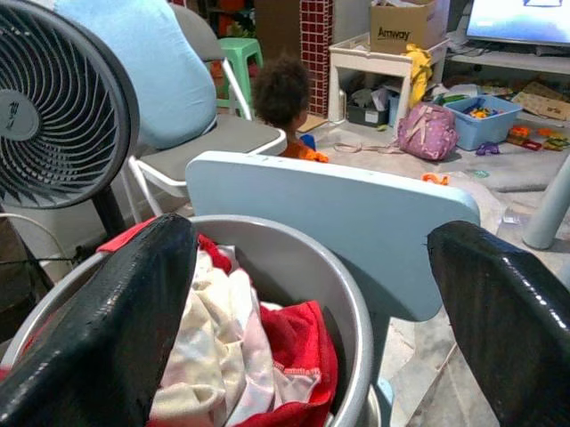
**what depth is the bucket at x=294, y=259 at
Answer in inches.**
17.4 inches.

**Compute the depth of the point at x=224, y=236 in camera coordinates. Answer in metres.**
0.477 metres.

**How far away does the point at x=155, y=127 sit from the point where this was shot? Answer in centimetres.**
101.1 centimetres.

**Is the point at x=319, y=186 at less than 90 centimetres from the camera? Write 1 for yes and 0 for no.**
1

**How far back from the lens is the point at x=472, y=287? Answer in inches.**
3.1 inches.

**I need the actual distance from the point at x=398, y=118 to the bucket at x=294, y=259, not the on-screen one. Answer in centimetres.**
146.2 centimetres.

